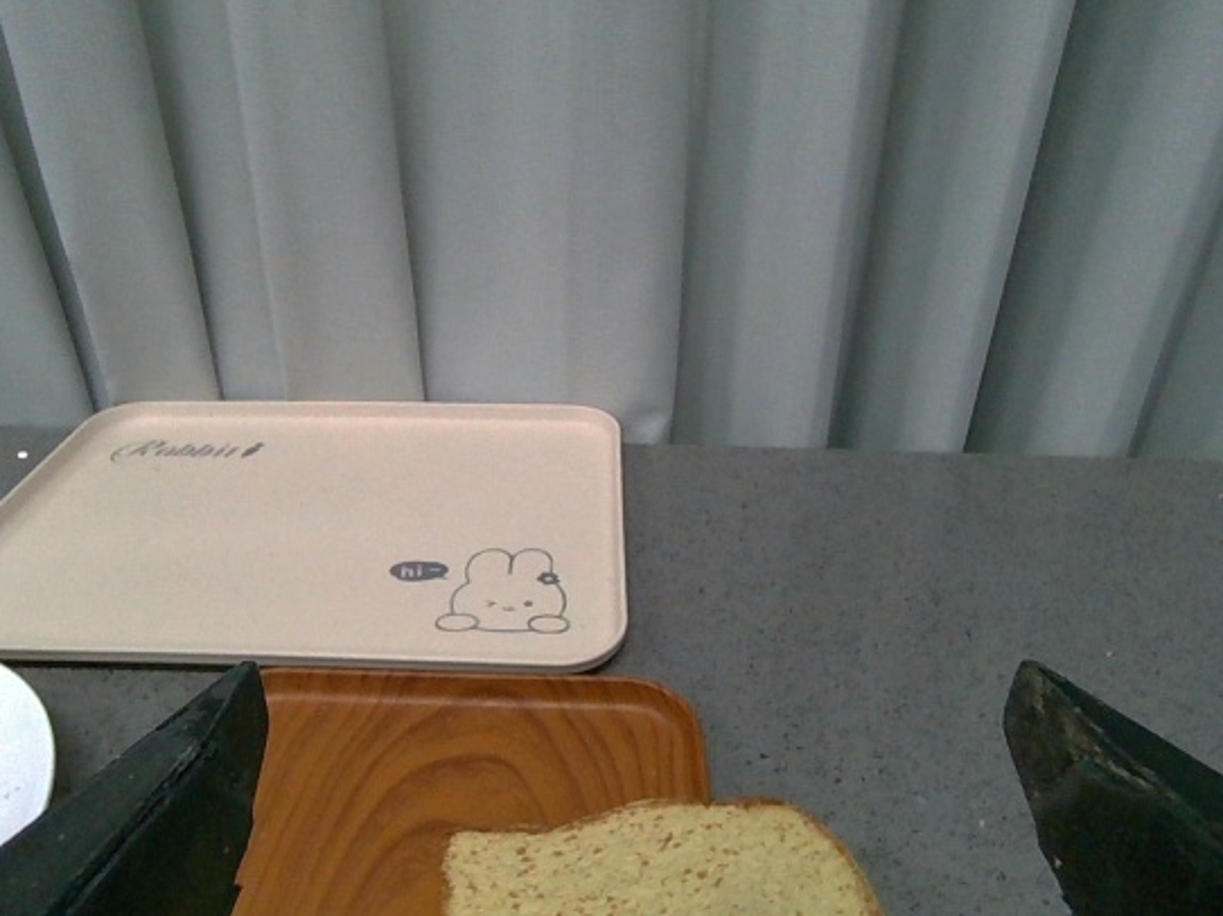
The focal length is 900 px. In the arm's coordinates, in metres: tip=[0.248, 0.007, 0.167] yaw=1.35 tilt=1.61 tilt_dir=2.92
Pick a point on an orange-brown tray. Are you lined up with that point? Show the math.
Orange-brown tray: at (386, 763)
Going straight down, the gripper lands: below the picture
Error right in the picture ≈ -0.084 m
Error up in the picture ≈ 0.208 m
Picture right, in the arm's axes = (cos(yaw), sin(yaw)) = (cos(1.35), sin(1.35)) = (0.219, 0.976)
Picture up, in the arm's axes = (-sin(yaw), cos(yaw)) = (-0.976, 0.219)
Move = error right × picture right + error up × picture up = -0.084 × (0.219, 0.976) + 0.208 × (-0.976, 0.219) = (-0.221, -0.036) m
New position = tip + move = (0.248, 0.007) + (-0.221, -0.036) = (0.027, -0.029) m
Distance to move = √((-0.221)² + (-0.036)²) = 0.224 m
Lined up (within 0.02 m)? 0.224 ≥ 0.02, so no
